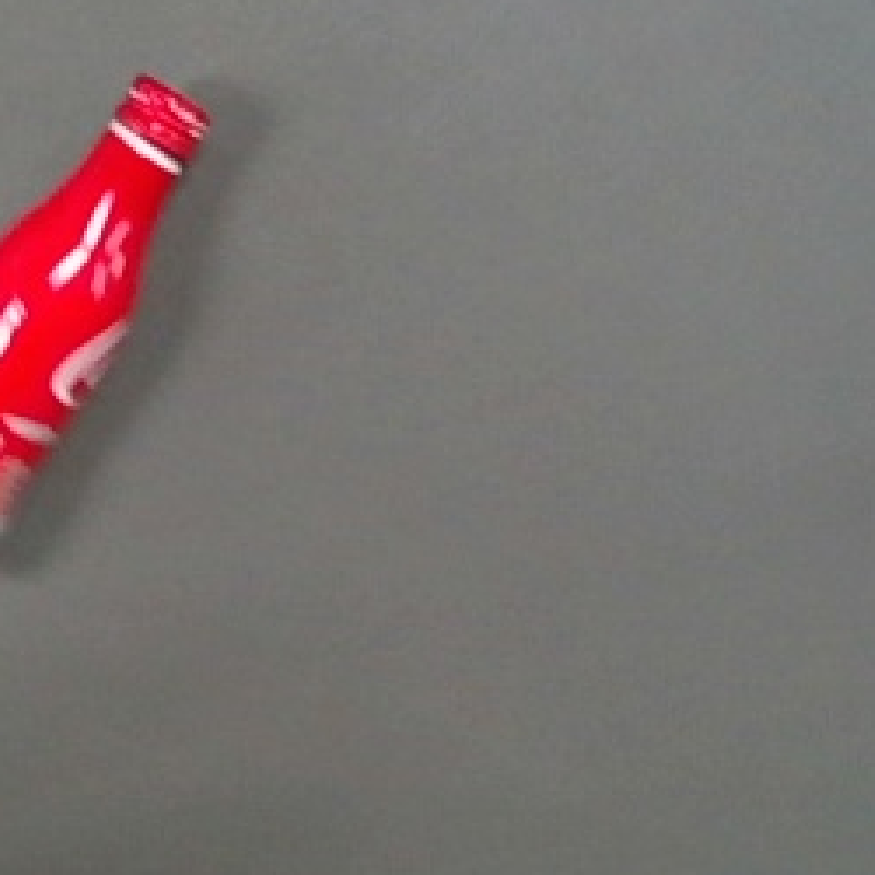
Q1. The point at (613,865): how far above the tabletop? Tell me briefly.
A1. Its height is 0.000 meters.

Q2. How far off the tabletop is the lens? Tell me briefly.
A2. It's 0.465 meters up.

